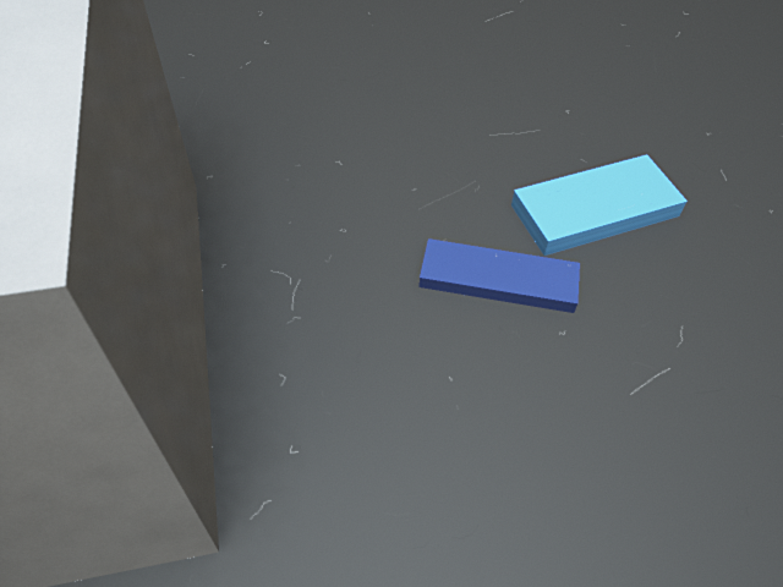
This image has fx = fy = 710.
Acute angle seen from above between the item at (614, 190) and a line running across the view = 21°
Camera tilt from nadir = 37°
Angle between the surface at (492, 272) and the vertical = 90°
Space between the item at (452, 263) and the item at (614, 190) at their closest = 0.7 centimetres
